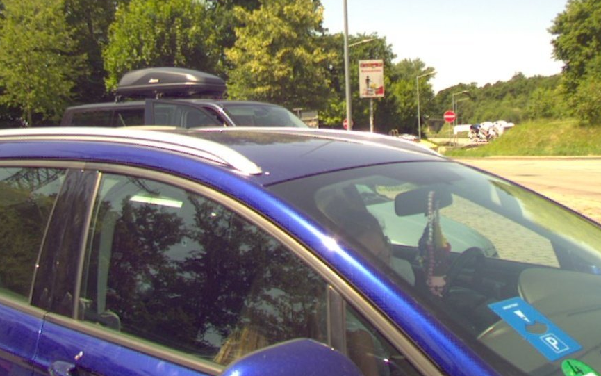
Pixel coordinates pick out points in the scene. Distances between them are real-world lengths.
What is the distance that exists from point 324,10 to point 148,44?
499 inches

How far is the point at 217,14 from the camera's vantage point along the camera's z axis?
67.3 m

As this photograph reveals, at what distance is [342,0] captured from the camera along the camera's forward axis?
88.1ft

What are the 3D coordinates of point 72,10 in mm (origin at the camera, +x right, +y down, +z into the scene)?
(-15076, -11323, 43825)

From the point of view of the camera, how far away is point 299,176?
2.48 m

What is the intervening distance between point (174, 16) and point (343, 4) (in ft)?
36.7

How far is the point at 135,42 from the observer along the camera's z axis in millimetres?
33740

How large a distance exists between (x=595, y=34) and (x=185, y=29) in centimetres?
2836

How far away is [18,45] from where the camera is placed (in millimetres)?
29490

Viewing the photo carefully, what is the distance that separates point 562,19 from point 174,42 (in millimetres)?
30106

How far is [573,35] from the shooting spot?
48177mm

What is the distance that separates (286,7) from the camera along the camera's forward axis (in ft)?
80.8

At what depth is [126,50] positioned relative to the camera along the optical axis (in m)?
33.5

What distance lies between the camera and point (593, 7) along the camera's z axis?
4804 centimetres

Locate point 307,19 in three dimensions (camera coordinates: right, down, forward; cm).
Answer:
(20, -580, 2432)

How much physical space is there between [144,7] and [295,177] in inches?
1334

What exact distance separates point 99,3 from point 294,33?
3139 cm

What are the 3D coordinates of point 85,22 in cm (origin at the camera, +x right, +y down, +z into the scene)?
(-1422, -1062, 4410)
